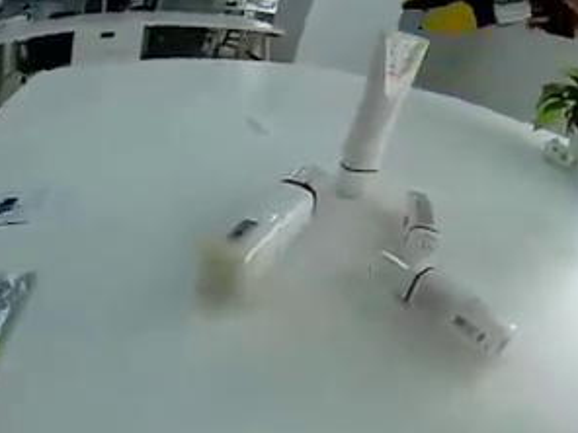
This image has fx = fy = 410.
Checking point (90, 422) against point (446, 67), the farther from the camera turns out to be point (446, 67).
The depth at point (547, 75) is 224 centimetres.
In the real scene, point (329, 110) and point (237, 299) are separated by 55 centimetres, point to point.
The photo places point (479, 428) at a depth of 20 centimetres.
